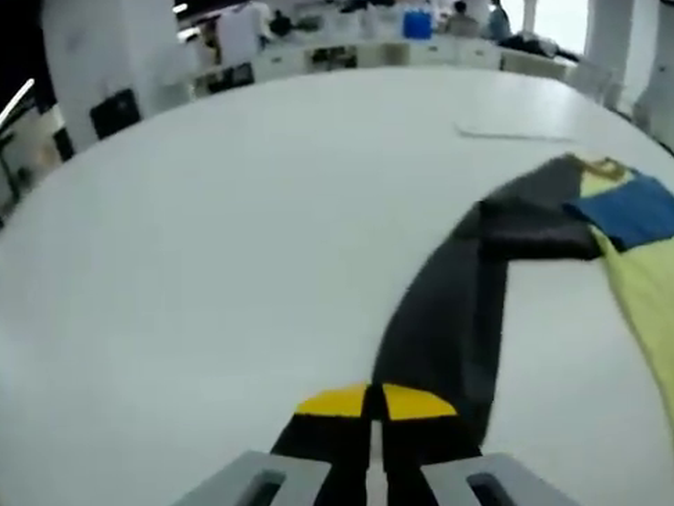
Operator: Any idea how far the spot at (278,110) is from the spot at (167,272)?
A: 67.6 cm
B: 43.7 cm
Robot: B: 43.7 cm
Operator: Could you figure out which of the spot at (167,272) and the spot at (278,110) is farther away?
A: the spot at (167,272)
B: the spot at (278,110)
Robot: B: the spot at (278,110)
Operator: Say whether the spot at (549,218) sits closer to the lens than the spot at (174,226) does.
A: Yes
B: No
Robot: A: Yes
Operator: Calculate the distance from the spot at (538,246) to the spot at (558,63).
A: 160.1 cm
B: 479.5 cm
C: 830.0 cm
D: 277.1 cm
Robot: D: 277.1 cm
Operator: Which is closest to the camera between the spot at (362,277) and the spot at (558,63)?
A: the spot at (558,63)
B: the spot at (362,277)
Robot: B: the spot at (362,277)
